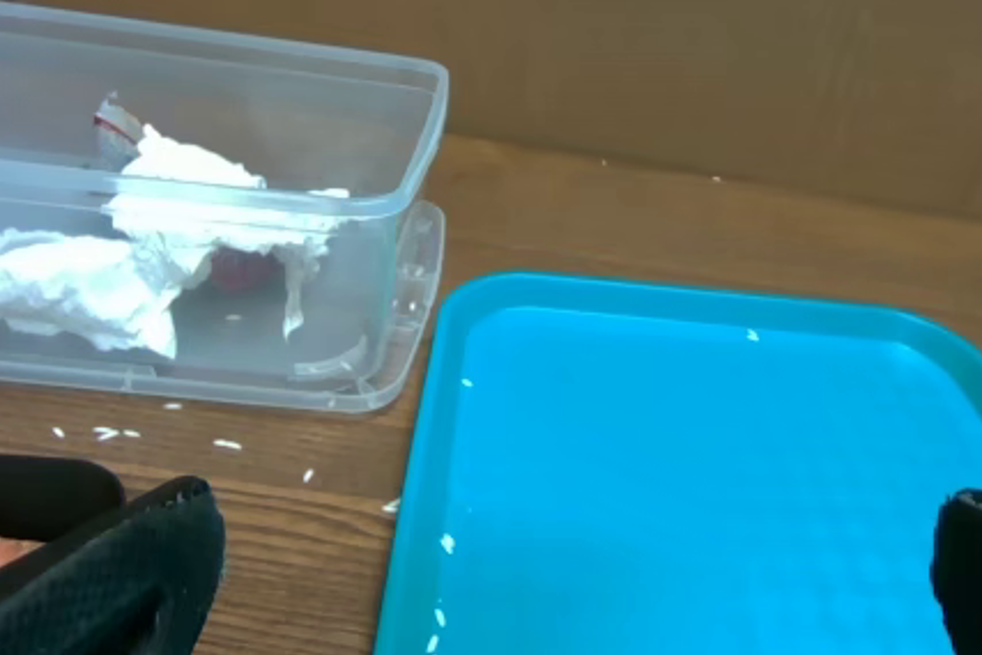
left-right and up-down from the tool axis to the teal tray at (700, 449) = 2.1 inches to the right, 6.2 inches down
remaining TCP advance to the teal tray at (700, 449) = 7.7 inches
